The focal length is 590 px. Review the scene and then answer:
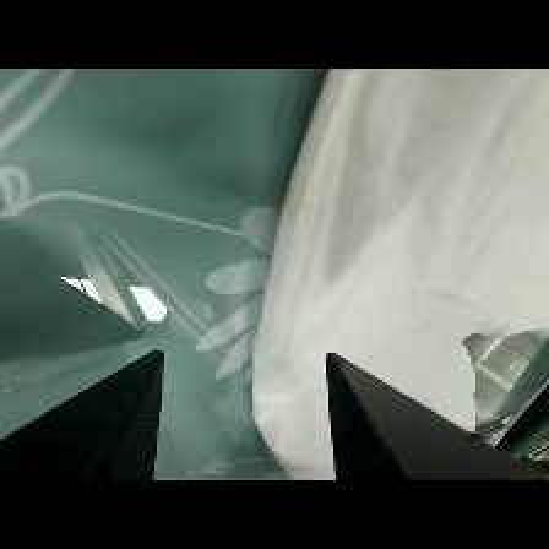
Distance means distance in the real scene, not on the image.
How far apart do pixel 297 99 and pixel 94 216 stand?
62 mm

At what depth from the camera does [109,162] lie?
0.419 ft

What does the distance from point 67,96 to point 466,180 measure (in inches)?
7.51

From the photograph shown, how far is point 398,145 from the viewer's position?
0.202 m

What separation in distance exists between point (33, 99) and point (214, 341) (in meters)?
0.108

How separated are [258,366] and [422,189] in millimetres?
95

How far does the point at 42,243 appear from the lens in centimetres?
12.9

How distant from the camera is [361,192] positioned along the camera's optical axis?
0.204 m

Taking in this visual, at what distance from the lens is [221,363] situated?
0.691 feet

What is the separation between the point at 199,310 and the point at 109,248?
4.7cm

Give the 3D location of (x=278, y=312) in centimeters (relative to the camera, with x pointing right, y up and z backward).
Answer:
(0.8, -1.0, -21.5)

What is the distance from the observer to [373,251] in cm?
23.6

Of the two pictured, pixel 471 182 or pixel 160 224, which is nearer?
pixel 160 224

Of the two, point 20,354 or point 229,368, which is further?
point 229,368

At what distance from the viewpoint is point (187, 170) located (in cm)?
14.4

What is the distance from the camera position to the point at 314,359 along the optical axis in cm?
25.7

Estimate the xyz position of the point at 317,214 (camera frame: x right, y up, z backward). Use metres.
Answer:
(0.020, 0.023, -0.194)

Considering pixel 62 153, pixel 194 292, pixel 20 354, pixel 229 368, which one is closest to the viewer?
pixel 62 153

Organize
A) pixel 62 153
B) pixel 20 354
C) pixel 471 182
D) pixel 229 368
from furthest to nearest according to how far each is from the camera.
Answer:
pixel 471 182, pixel 229 368, pixel 20 354, pixel 62 153

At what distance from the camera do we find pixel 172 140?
0.445 ft

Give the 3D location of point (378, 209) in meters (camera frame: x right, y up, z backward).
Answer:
(0.046, 0.028, -0.219)

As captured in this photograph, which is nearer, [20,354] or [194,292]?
[20,354]

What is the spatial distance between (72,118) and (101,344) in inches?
2.64
